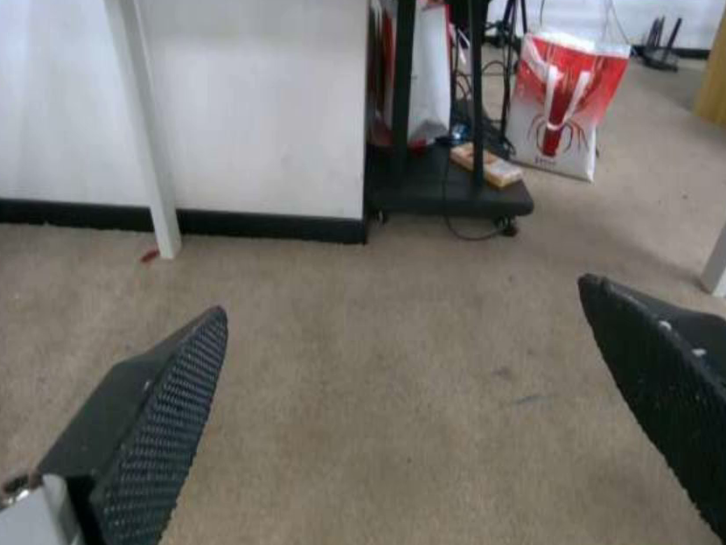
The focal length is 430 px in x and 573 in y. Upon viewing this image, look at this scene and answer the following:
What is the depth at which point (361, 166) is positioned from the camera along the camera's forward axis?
35.59 inches

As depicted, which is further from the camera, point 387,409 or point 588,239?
point 588,239

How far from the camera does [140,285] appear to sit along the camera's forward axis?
0.848 m

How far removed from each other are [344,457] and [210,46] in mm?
621

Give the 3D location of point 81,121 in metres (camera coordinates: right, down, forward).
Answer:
(-0.587, -0.237, 0.885)

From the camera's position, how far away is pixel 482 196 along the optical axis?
3.317ft

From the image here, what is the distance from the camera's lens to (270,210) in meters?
0.953

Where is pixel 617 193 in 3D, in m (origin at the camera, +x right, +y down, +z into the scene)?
(0.742, -0.171, 1.228)

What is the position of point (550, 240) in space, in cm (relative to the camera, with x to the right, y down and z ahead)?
(45.7, -5.8, 102.8)

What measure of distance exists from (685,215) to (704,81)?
97.2 centimetres

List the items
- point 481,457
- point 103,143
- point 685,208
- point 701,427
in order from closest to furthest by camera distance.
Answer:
point 701,427 → point 481,457 → point 103,143 → point 685,208

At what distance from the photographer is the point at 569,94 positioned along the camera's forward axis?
1.192 m

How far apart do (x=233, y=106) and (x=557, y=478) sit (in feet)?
2.479

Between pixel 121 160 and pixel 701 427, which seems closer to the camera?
pixel 701 427

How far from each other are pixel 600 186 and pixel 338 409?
102.7 cm

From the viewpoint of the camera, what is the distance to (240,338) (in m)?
0.756

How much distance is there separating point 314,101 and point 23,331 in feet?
2.006

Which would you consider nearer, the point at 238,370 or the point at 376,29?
the point at 238,370

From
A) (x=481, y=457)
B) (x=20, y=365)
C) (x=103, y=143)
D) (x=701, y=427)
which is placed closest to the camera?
(x=701, y=427)

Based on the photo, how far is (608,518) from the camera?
0.542 meters

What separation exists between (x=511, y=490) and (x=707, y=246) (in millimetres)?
854

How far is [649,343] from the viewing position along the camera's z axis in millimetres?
87

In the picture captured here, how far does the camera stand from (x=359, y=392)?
67.8cm
